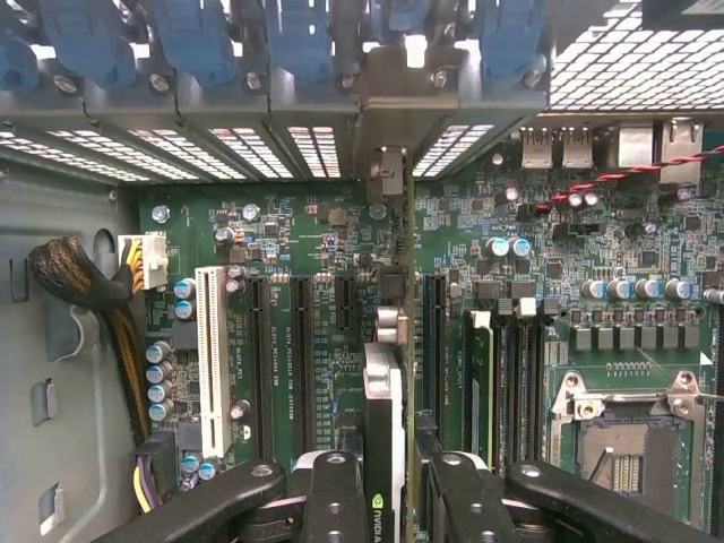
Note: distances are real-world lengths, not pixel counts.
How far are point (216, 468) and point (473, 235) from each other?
164 millimetres

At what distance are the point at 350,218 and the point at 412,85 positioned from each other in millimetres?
114

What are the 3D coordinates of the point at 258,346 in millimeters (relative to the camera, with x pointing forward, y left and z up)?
(209, 48, -33)

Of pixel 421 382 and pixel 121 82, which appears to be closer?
pixel 121 82

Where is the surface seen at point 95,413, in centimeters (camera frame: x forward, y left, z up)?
(18.2, 10.9, -5.6)

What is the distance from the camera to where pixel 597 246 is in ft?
0.689

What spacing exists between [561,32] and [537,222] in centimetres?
12.3

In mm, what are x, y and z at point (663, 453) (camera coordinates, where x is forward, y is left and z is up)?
(215, -148, -86)

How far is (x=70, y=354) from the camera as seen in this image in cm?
16.4

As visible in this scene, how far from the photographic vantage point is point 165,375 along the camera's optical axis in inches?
8.14

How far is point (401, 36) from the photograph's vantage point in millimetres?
92

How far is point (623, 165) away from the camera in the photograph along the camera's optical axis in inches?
7.09

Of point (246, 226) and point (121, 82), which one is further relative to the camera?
point (246, 226)

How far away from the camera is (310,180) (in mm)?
200

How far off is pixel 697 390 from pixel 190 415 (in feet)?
0.806

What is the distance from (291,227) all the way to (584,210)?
0.450ft

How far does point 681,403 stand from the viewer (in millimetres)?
208

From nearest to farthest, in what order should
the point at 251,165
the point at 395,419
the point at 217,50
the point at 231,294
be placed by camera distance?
the point at 217,50
the point at 395,419
the point at 251,165
the point at 231,294

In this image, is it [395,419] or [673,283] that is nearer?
[395,419]

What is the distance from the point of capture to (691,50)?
11.8cm

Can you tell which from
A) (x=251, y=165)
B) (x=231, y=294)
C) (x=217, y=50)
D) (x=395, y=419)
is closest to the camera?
(x=217, y=50)

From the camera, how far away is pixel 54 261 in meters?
0.139

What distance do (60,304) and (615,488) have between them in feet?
0.849
